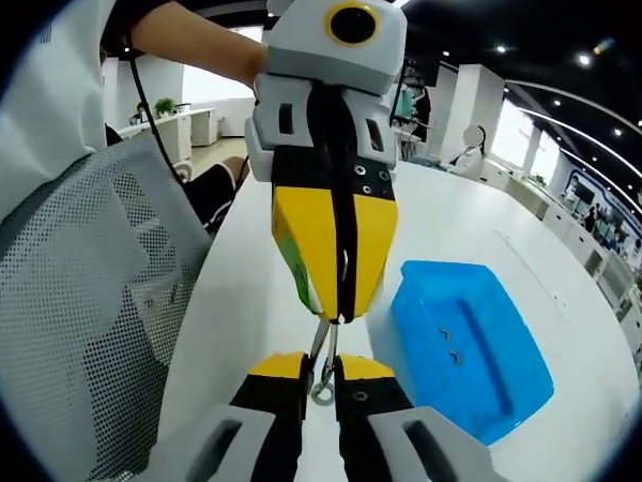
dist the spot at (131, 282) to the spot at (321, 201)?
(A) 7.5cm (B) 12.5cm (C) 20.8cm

C

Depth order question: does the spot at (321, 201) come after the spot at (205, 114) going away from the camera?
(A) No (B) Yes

A

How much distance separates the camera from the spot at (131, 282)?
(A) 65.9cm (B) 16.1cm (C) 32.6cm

B

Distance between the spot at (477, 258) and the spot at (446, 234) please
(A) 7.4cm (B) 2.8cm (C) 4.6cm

A

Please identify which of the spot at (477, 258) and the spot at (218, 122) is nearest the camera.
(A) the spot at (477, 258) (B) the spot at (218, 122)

A

